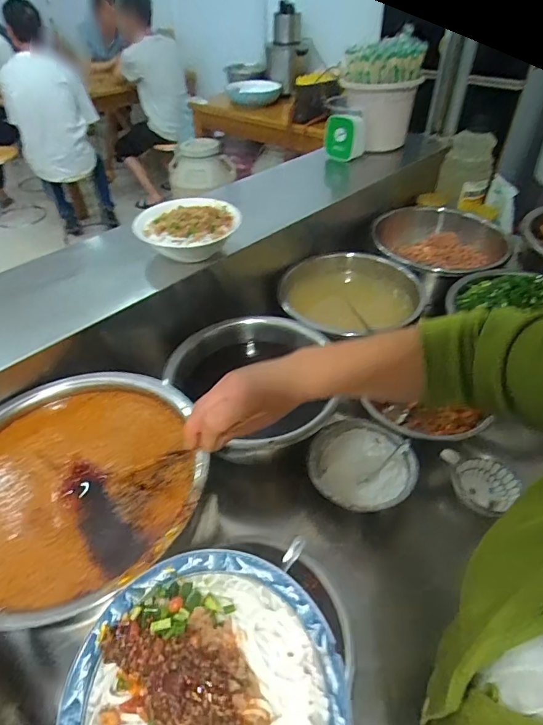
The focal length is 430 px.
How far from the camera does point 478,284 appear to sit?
804 millimetres

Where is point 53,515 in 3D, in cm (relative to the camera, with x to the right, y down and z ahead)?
(-23.9, 16.8, 47.1)

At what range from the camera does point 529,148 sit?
1.461 m

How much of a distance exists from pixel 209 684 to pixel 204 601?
0.051 metres

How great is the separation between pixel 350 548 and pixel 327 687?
0.334m

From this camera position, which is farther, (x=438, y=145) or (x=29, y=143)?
(x=29, y=143)

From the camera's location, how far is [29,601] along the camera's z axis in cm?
40.7

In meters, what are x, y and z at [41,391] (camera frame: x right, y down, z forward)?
(-0.311, 0.040, 0.581)

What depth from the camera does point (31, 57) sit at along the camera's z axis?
1832 mm

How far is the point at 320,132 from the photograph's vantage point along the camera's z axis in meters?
1.944

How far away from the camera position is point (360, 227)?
104.6 cm

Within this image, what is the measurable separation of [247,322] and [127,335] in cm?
20.9

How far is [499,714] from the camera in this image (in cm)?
23.0

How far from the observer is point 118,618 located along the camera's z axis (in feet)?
0.992

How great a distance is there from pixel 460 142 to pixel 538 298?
443mm

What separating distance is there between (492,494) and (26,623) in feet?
1.873

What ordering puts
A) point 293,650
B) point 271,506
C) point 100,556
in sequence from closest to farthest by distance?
point 293,650
point 100,556
point 271,506

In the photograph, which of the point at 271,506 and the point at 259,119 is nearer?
the point at 271,506

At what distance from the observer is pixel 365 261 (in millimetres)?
881

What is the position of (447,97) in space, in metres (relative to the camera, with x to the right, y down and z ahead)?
(0.440, -0.659, 1.069)

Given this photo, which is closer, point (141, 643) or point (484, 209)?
point (141, 643)

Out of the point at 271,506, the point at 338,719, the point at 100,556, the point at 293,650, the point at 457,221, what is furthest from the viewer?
the point at 457,221

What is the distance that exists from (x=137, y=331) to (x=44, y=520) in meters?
0.356
